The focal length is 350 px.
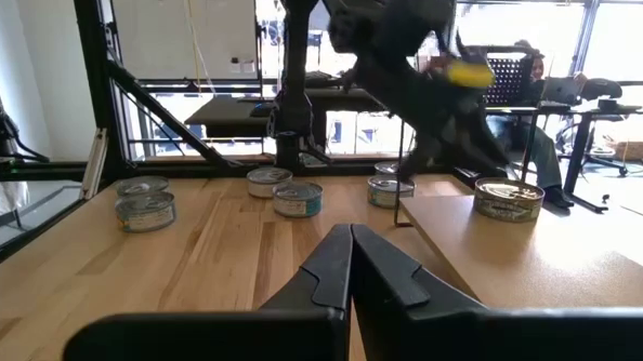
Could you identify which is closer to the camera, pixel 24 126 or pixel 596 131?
pixel 24 126

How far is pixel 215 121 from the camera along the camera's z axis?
0.752 meters

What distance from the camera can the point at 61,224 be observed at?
0.538 m

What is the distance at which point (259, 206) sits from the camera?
613 millimetres

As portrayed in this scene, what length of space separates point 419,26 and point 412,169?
0.458ft

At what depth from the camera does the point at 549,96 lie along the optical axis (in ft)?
8.635

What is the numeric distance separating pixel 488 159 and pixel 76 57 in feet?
12.033

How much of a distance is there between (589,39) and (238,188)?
13.688 feet

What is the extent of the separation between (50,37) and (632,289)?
393.5cm

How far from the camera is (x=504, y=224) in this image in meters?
0.455

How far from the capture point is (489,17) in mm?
3419

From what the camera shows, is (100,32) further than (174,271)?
Yes

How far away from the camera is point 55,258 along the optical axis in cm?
44.4

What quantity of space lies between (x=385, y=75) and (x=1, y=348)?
448 mm

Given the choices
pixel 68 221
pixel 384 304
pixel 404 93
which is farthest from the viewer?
pixel 68 221

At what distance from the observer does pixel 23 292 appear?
0.379 m

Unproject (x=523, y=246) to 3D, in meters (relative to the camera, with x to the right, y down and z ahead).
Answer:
(0.232, 0.076, 0.402)

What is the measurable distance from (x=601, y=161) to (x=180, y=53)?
4441 millimetres

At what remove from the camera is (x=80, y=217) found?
0.560 metres

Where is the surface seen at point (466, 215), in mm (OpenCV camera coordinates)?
(198, 48, 481)

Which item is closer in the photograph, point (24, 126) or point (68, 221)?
point (68, 221)

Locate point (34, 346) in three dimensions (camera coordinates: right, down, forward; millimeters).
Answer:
(-254, 147, 308)

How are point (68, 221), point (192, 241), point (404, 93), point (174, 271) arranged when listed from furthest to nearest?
point (68, 221)
point (192, 241)
point (174, 271)
point (404, 93)
